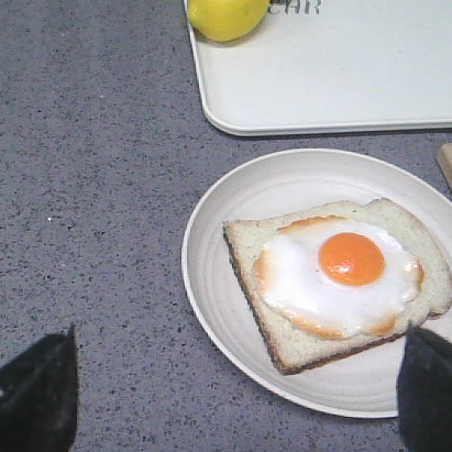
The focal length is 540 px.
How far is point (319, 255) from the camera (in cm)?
34.0
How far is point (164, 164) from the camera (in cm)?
41.2
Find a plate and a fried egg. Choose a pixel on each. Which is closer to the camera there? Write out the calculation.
Plate: at (277, 184), depth ≈ 39.5 cm
Fried egg: at (334, 274), depth ≈ 33.2 cm
Depths: 33.2 < 39.5
Closer to the camera: fried egg
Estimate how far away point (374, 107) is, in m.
0.469
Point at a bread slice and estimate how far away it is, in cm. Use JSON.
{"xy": [295, 349], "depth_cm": 31.0}
